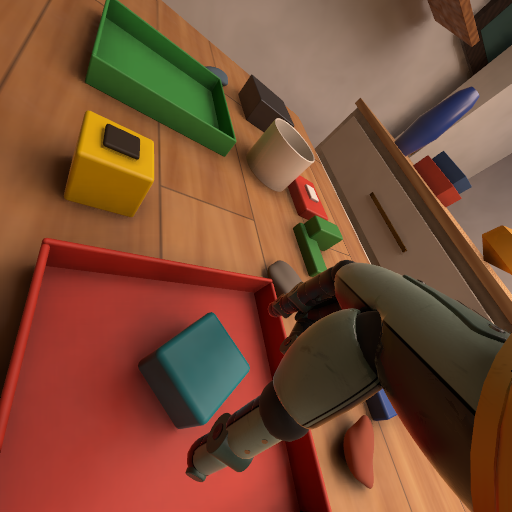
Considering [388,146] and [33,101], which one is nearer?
[33,101]

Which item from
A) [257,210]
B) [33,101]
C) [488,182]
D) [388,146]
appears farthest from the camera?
[488,182]

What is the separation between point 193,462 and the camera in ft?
0.323

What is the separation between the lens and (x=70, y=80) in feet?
0.835

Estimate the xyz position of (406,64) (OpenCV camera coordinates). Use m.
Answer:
(1.158, -1.473, 1.927)

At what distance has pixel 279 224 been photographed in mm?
386

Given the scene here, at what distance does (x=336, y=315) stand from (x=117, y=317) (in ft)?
0.490

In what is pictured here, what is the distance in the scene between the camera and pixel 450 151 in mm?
2198

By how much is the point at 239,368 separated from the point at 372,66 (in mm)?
2454

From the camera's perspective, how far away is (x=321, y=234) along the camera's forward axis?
0.385m

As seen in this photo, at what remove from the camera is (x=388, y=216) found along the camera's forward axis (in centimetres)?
121.3

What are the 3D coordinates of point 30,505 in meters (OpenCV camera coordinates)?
(-0.097, 0.108, 0.108)

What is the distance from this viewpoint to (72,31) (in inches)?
11.65

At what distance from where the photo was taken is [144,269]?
0.182 metres

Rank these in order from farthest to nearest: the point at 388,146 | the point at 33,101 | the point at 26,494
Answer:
the point at 388,146 > the point at 33,101 > the point at 26,494

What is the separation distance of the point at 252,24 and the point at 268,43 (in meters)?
0.147

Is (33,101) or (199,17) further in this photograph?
(199,17)

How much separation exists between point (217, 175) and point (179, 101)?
132 mm

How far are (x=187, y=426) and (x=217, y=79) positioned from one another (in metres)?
0.510

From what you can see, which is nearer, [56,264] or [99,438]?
[99,438]

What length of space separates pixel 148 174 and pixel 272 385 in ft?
0.560

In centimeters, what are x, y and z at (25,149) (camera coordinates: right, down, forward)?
(-17.4, -8.0, 18.9)

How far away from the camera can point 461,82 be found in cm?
214.8
